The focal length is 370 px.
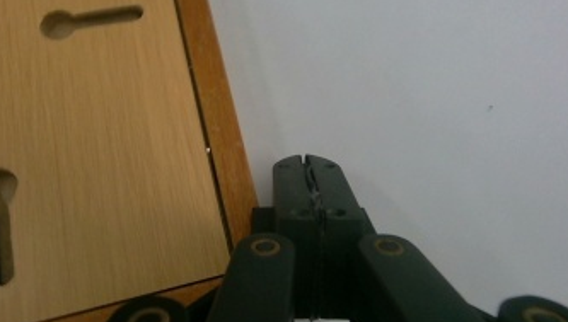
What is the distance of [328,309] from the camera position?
0.076m

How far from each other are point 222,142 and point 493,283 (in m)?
0.096

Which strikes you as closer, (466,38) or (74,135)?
(74,135)

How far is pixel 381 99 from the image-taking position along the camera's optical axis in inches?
5.20

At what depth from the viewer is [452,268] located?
0.119 metres

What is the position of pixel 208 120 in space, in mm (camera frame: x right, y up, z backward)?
(-20, 11, -98)

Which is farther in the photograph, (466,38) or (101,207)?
(466,38)

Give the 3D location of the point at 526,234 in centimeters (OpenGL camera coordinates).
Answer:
(8.1, -2.4, -12.5)

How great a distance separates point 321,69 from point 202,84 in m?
0.049

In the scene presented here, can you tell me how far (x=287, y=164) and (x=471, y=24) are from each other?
0.100 m

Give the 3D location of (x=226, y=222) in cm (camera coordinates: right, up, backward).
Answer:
(-1.5, -1.5, -9.3)

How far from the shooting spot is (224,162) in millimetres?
95

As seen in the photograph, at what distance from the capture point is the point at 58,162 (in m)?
0.092

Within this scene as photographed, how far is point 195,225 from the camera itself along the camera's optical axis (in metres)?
0.091

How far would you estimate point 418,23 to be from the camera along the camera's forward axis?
14.4 centimetres

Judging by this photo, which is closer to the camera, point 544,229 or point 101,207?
point 101,207

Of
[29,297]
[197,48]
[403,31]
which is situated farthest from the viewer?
[403,31]

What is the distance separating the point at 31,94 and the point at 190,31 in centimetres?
5.3

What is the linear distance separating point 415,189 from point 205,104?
7.4 cm

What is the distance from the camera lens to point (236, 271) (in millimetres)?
62

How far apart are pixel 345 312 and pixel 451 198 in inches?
2.67

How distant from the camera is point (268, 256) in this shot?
67 mm

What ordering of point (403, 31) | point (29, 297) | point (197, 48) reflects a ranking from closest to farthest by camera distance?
point (29, 297)
point (197, 48)
point (403, 31)
